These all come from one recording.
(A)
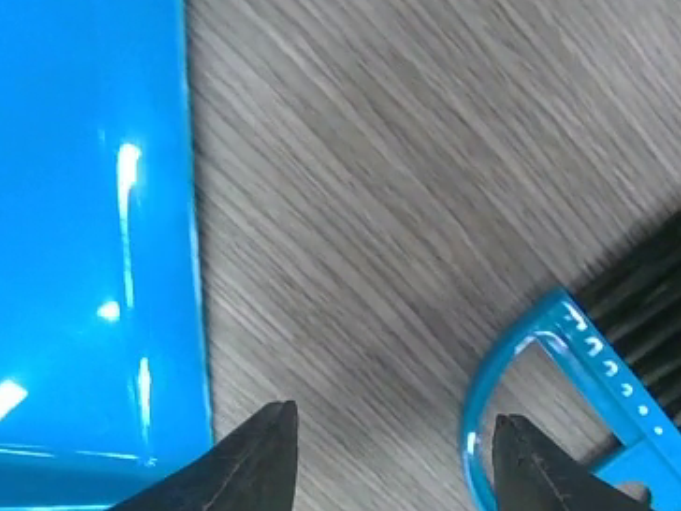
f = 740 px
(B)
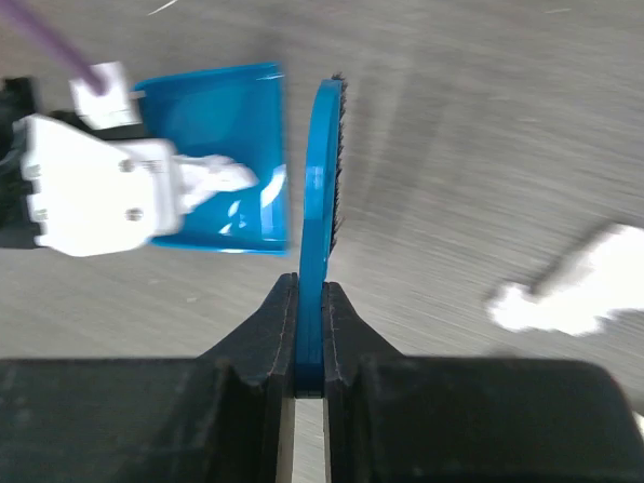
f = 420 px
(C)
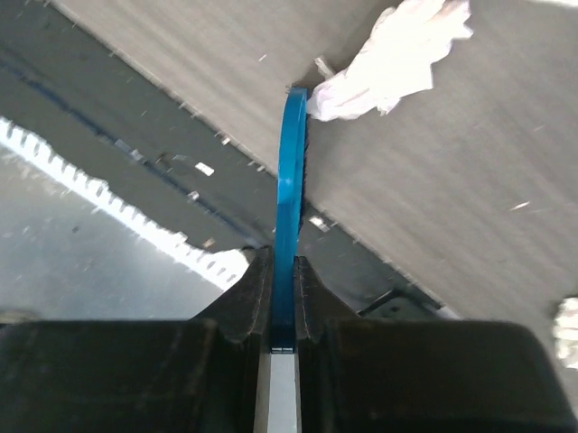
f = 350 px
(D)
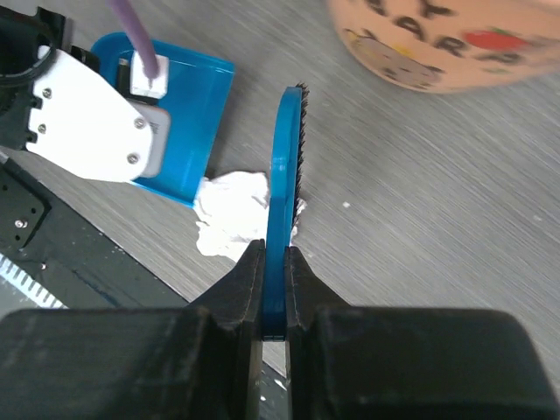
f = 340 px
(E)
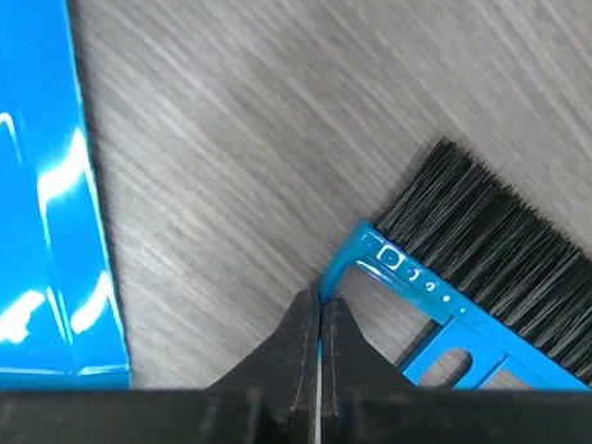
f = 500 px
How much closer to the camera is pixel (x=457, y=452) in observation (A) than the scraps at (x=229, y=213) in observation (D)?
6.8 inches.
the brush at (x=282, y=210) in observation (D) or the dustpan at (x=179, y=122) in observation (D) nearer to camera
The brush.
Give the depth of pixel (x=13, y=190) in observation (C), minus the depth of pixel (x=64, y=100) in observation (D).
4.8 inches.
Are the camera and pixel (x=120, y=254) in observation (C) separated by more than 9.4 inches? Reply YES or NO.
YES.
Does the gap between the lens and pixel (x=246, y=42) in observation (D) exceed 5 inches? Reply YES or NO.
YES.
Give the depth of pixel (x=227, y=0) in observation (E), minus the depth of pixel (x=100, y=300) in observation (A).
-1.4 inches.
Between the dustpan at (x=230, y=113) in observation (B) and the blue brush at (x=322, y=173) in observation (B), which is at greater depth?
The dustpan.
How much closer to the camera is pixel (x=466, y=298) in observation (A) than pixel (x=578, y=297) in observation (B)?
4.3 inches.
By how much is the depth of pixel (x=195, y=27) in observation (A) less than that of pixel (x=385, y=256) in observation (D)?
7.3 inches.
